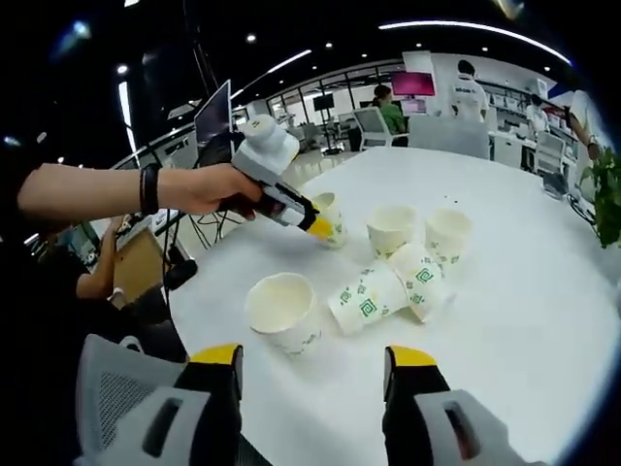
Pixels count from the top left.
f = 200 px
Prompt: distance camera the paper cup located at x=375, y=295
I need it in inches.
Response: Roughly 8.1 inches.

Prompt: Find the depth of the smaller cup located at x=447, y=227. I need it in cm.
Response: Roughly 22.5 centimetres.

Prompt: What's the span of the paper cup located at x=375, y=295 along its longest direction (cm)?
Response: Roughly 7.9 centimetres.

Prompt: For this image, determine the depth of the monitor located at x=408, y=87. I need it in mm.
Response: Roughly 1780 millimetres.

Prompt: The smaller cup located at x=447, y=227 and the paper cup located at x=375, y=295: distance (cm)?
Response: Roughly 13.6 centimetres.

